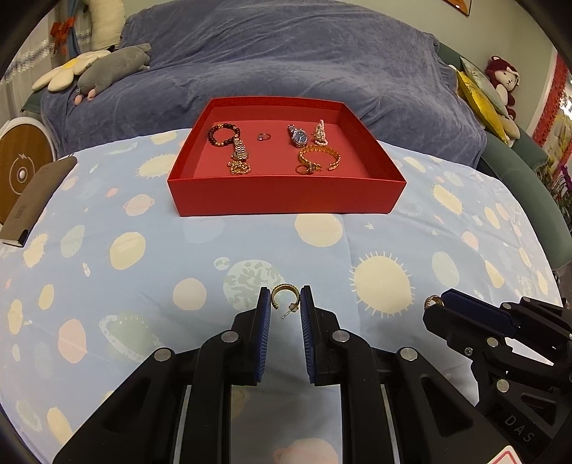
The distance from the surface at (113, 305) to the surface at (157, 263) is 6 cm.
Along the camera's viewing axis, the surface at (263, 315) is 9 cm out.
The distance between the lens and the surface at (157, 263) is 18 cm.
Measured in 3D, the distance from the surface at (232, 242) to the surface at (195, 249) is 4 cm.
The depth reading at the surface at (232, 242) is 20 cm.
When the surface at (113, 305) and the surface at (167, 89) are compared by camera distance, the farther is the surface at (167, 89).
